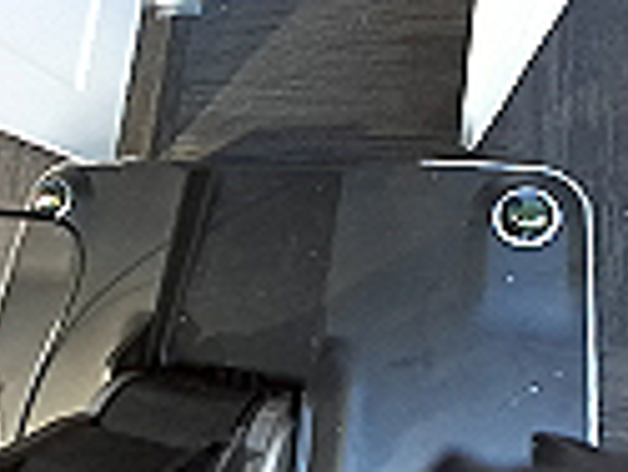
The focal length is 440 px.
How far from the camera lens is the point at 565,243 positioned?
0.387m

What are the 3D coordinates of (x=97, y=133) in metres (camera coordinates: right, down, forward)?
(-0.365, -0.175, 0.742)

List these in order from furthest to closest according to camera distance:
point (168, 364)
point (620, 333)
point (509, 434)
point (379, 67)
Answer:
point (379, 67) → point (620, 333) → point (168, 364) → point (509, 434)

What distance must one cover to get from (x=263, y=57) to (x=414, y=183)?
0.499 m

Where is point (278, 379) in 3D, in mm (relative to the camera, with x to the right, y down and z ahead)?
(-36, 146, 445)

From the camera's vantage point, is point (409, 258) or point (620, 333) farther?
point (620, 333)

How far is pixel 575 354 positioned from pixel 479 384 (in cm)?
8.2

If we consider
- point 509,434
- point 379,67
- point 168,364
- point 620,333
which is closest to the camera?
point 509,434

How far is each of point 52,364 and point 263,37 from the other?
63.9cm

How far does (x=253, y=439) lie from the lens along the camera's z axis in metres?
0.334

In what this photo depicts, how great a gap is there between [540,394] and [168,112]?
77.1cm

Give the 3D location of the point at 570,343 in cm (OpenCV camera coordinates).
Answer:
(21.6, 9.1, 36.7)

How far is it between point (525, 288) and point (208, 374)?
1.063ft

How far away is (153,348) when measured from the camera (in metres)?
0.471

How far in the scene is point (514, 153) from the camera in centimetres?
67.3

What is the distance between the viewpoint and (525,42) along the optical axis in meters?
0.511

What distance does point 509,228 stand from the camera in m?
0.395

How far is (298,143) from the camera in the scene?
2.523ft

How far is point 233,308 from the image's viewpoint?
485mm

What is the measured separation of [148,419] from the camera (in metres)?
0.361

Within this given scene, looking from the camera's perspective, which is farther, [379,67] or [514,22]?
[379,67]

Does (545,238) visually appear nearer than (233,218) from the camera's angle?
Yes

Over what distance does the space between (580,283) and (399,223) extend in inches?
6.52
